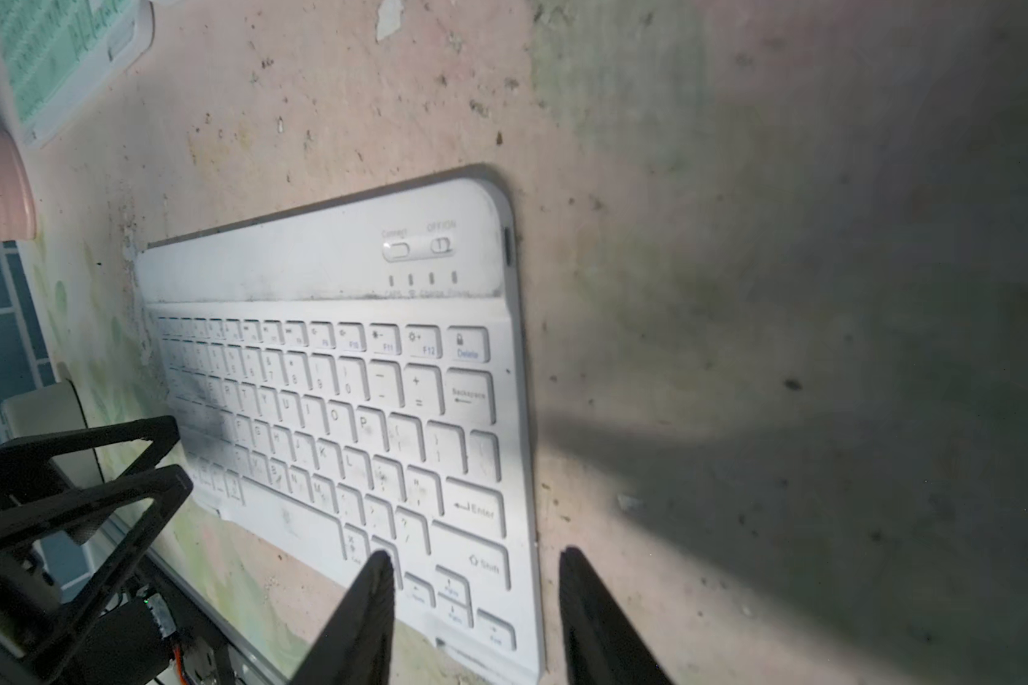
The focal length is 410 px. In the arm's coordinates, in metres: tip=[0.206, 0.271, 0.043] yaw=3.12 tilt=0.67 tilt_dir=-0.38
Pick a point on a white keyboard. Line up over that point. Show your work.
White keyboard: at (347, 404)
Where the gripper would land: (530, 498)
Error right in the picture ≈ -0.077 m
Error up in the picture ≈ 0.007 m
Picture right, in the arm's axes = (cos(yaw), sin(yaw)) = (cos(3.12), sin(3.12)) = (-1.000, 0.022)
Picture up, in the arm's axes = (-sin(yaw), cos(yaw)) = (-0.022, -1.000)
Move = error right · picture right + error up · picture up = -0.077 · (-1.000, 0.022) + 0.007 · (-0.022, -1.000) = (0.077, -0.009) m
Goal = tip + move = (0.206, 0.271) + (0.077, -0.009) = (0.283, 0.262) m
Length of the move = √(0.077² + (-0.009)²) = 0.078 m
Already lined up (within 0.02 m)? 0.078 ≥ 0.02, so no
